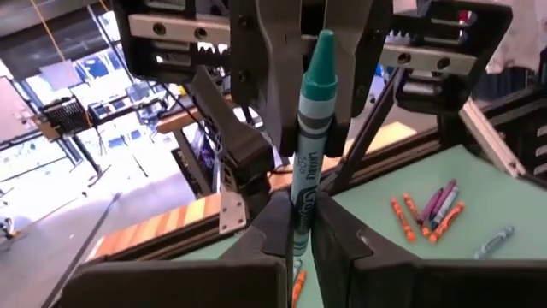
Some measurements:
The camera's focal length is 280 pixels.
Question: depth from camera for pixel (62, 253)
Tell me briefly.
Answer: About 7.3 feet from the camera.

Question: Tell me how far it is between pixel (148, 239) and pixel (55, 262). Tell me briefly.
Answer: ~7.4 feet

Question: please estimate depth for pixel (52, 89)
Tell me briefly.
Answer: It's roughly 10.7 feet from the lens.

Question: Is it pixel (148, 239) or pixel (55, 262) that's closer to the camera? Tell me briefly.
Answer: Pixel (148, 239) is nearer the lens.

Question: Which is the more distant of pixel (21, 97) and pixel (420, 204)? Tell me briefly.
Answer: Pixel (21, 97).

